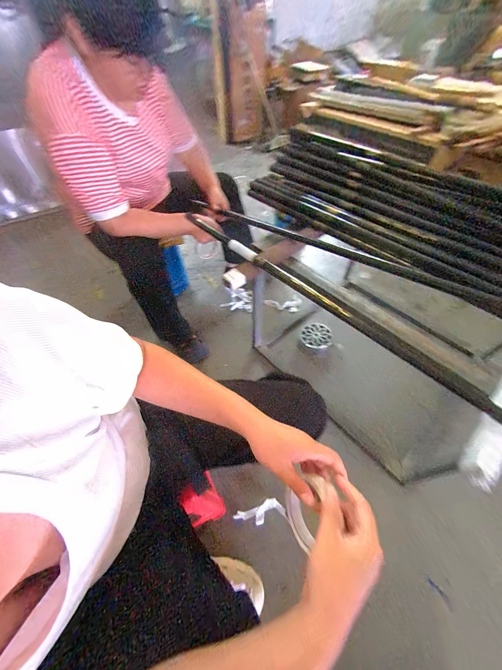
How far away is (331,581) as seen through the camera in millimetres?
246

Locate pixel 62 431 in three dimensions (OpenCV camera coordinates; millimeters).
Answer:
(-134, 68, 175)

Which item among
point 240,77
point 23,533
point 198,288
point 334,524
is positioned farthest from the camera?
point 240,77

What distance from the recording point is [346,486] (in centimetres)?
30.3

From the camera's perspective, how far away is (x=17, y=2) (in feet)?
3.860

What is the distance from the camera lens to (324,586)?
9.67 inches

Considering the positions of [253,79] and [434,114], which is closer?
[434,114]

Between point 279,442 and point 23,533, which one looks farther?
point 279,442

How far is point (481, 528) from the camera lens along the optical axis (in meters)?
0.809

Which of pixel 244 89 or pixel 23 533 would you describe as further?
pixel 244 89

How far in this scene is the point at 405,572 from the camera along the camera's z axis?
0.848 m

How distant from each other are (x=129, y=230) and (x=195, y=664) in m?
0.830

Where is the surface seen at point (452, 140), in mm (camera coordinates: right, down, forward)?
(1008, -971, 1232)

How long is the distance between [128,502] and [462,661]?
1009 mm

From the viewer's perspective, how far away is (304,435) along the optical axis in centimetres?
33.3

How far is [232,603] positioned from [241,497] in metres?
0.395

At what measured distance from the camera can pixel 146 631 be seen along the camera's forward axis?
0.316 metres

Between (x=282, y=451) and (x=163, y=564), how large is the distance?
0.263m

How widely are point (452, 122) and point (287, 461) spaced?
184.6 cm

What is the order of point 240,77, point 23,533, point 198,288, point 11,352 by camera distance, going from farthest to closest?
point 240,77, point 198,288, point 23,533, point 11,352

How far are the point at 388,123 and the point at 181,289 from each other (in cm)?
155.9

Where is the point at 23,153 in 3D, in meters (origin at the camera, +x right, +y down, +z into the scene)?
(-1.322, -1.053, 1.429)

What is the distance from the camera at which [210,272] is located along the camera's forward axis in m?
1.339
